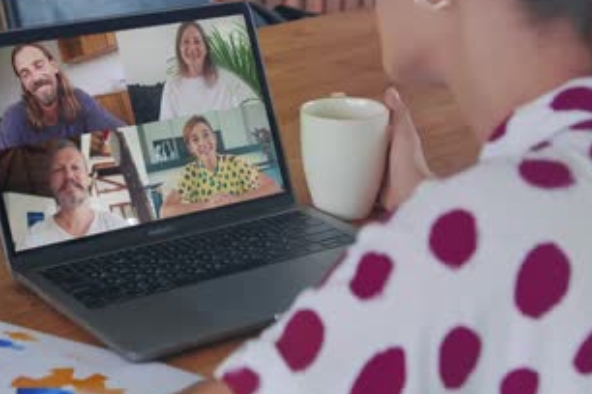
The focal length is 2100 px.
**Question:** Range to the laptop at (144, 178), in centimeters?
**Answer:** 180.7cm

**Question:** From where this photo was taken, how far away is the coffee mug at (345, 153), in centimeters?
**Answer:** 185.8cm

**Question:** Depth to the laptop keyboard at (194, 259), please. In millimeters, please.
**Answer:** 1762mm

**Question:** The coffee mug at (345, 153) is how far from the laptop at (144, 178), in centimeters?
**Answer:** 18.4cm

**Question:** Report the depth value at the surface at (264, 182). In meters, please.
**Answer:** 1.874m

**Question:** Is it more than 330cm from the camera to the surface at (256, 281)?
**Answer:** no

